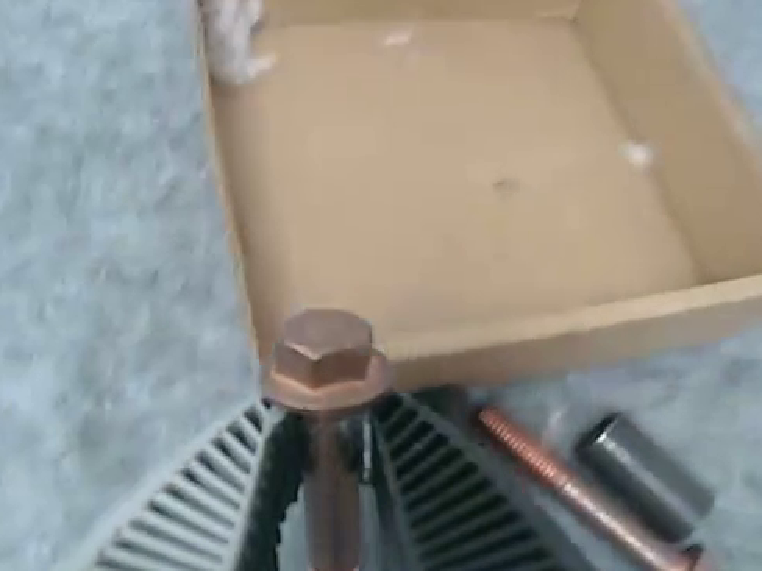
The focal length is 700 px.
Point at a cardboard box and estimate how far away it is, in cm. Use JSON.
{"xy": [431, 177], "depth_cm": 23.3}
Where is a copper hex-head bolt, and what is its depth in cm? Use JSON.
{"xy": [327, 372], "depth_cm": 10.5}
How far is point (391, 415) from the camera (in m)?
0.114
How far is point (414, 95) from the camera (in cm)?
24.6
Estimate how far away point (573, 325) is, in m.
0.169
